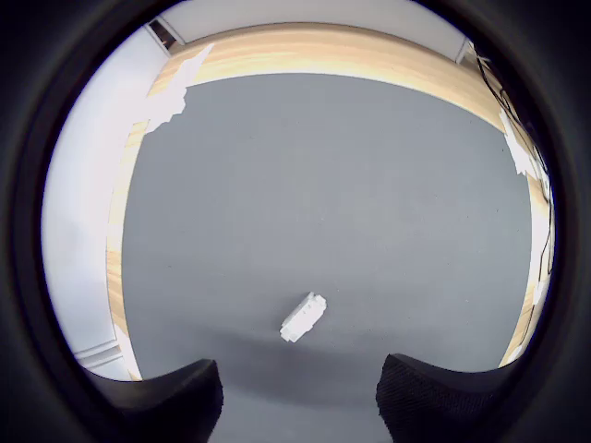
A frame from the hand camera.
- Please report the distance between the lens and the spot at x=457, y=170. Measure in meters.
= 0.143
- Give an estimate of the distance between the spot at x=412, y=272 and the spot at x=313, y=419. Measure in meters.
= 0.133
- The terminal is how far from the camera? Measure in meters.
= 0.125
